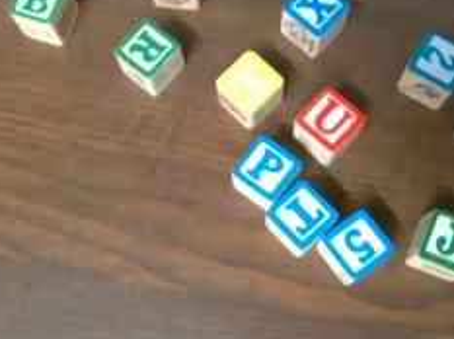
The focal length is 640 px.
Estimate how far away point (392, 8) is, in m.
0.410
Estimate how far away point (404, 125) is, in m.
0.394
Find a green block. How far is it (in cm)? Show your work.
Location: (147, 47)
Opposite edges: (129, 66), (165, 30)
Apparent span = sqrt((165 - 129)**2 + (66 - 30)**2) = 51 px
Real span ~ 3.1 cm
Distance from the camera = focal length * real span / apparent span = 640 * 3.1 / 51 = 38.9 cm
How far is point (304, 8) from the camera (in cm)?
38.1
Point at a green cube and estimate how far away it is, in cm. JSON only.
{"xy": [445, 248], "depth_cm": 34.6}
